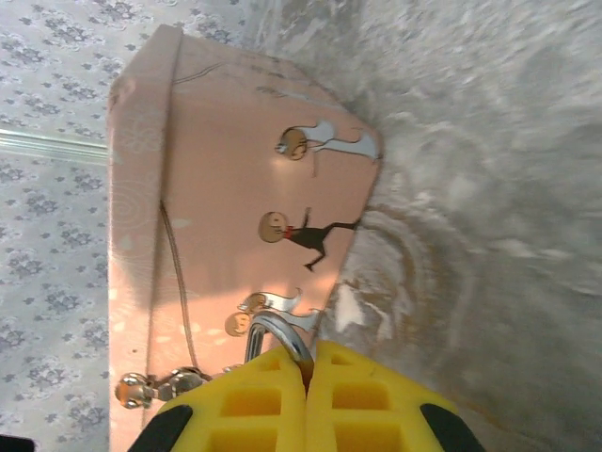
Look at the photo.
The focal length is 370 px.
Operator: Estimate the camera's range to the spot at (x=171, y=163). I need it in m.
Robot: That's 0.107 meters.
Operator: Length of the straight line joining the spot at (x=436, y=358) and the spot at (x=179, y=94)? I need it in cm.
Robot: About 10.2 centimeters.
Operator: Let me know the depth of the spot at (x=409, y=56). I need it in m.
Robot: It's about 0.118 meters away.
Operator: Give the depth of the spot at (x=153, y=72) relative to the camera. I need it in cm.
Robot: I'd estimate 11.2 centimeters.
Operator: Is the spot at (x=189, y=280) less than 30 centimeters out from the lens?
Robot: Yes
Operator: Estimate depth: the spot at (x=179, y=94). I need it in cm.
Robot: Roughly 10.7 centimeters.
